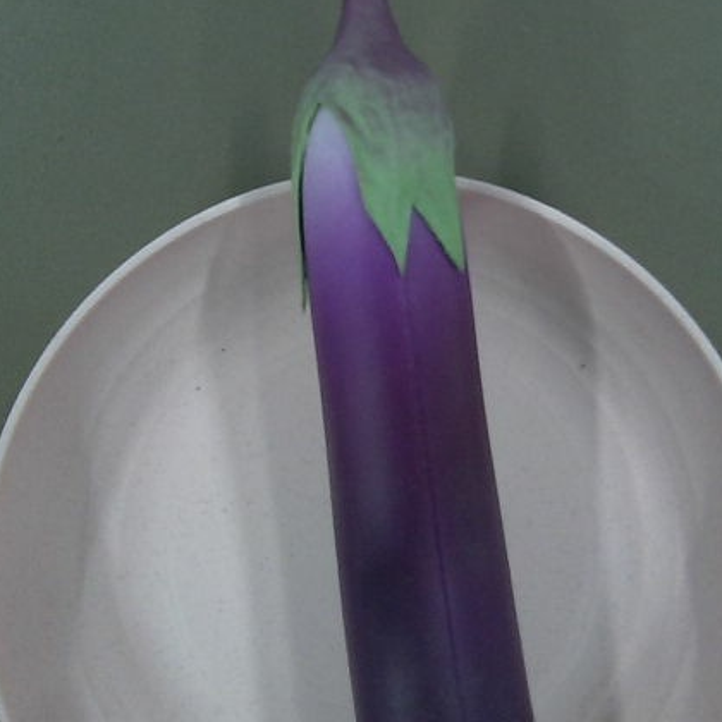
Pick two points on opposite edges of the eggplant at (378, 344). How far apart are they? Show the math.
Physical size ≈ 3.3 cm
Edges: (316, 353), (474, 331)
Size in pixels = √((474 − 316)² + (353 − 331)²) = 160 px
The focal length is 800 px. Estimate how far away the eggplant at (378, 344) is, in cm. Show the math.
Distance = focal length × physical size / size in pixels = 800 × 3.3 / 160 = 16.5 cm
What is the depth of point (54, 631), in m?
0.200
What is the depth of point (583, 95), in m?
0.223
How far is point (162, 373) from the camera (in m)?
0.210
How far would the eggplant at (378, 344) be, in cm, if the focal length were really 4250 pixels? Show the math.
Distance = focal length × physical size / size in pixels = 4250 × 3.3 / 160 = 87.7 cm
